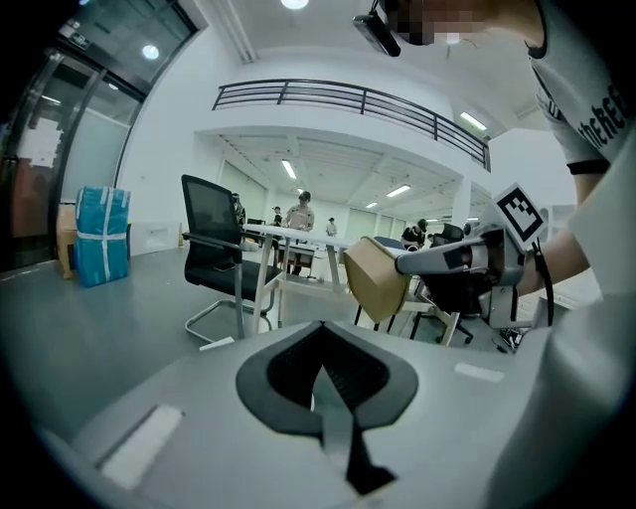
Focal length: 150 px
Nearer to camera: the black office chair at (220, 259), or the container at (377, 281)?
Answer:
the container
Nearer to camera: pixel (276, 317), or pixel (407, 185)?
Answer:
pixel (276, 317)
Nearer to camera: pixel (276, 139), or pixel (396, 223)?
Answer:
pixel (276, 139)
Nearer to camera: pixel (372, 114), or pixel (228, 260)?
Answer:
pixel (228, 260)
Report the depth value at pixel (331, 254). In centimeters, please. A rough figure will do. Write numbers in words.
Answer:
seventy-nine centimetres
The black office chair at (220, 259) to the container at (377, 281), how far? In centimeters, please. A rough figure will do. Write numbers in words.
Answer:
one hundred five centimetres
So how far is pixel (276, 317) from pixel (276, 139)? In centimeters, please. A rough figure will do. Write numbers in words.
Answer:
three hundred thirty-five centimetres
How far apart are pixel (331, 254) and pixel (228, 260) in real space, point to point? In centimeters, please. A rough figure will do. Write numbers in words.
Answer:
seventy-four centimetres
